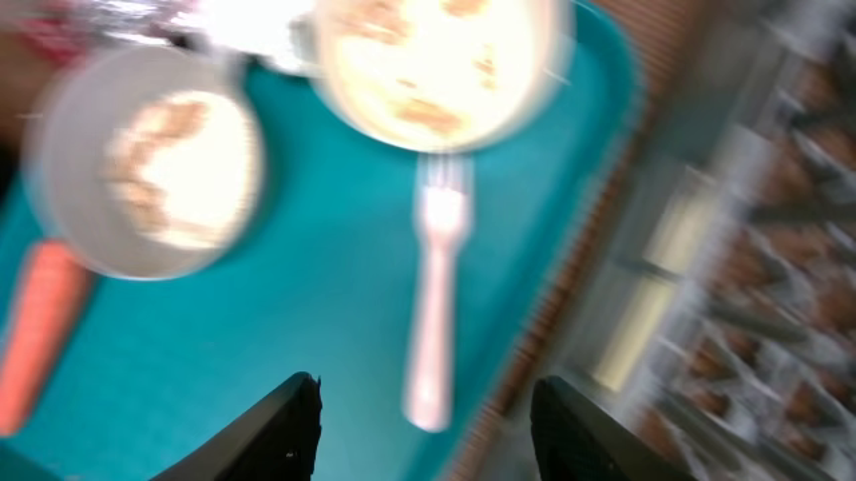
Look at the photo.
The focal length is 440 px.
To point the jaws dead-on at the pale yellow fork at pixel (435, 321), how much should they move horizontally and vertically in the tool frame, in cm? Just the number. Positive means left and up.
[-0.5, -7.2]
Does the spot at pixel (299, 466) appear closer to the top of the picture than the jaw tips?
no
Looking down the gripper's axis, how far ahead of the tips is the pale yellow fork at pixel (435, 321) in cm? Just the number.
13.0
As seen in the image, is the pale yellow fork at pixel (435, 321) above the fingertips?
yes
